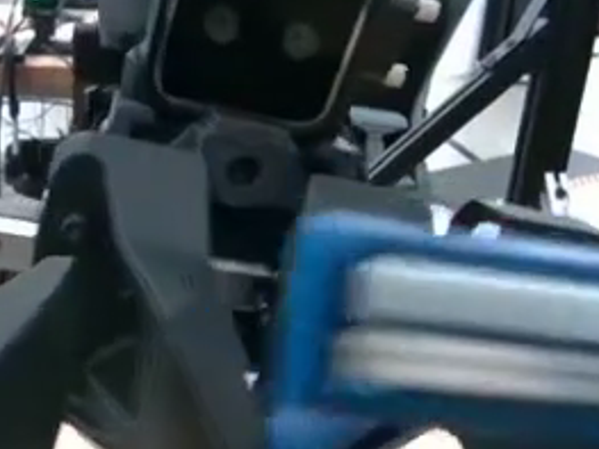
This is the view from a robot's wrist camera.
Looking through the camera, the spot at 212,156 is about 173 mm away.
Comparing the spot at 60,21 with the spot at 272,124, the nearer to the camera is the spot at 272,124.
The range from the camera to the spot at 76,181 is 140 mm.
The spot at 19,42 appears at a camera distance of 1547 mm.
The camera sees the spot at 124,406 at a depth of 127 mm.
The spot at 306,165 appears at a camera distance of 185 mm.
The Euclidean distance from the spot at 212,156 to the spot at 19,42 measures 1549 mm.
